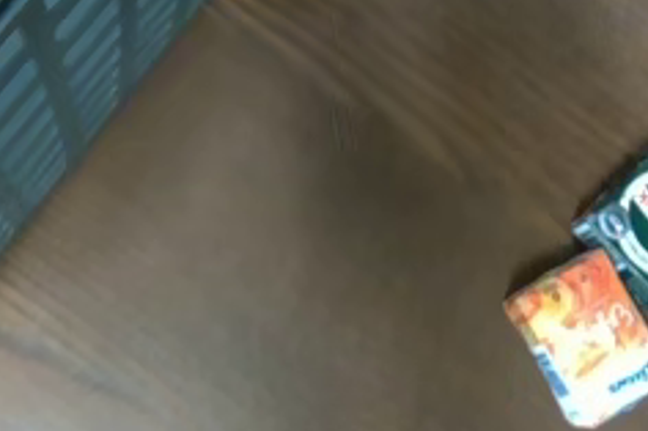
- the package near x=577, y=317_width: 0.05 m
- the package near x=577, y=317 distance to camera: 0.43 m
